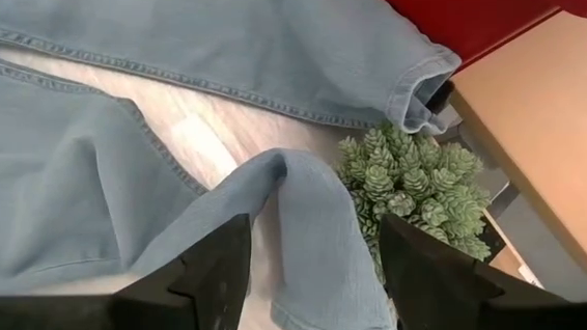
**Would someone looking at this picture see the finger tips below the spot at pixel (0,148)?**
Yes.

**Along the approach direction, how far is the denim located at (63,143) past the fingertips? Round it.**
About 21 centimetres, forward only.

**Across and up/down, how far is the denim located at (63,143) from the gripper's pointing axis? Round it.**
Shift 22 centimetres left and 3 centimetres down.

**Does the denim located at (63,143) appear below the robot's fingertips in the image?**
No.

